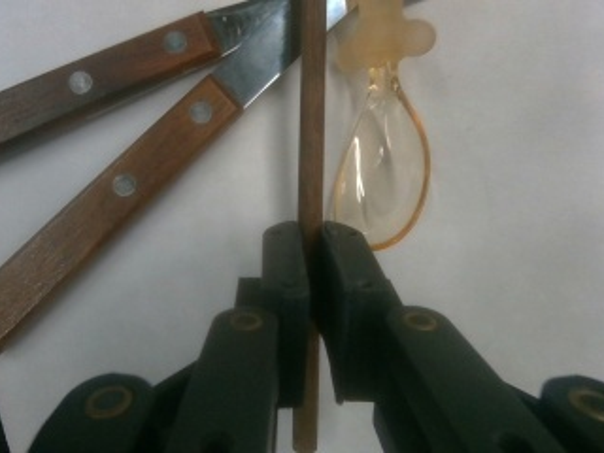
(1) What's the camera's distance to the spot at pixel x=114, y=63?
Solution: 103 millimetres
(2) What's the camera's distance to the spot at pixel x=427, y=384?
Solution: 55 millimetres
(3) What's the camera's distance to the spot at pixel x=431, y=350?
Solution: 62 millimetres
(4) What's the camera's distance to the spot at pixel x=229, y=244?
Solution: 118 millimetres
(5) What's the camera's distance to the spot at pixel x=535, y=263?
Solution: 131 millimetres
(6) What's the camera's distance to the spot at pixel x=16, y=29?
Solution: 108 millimetres
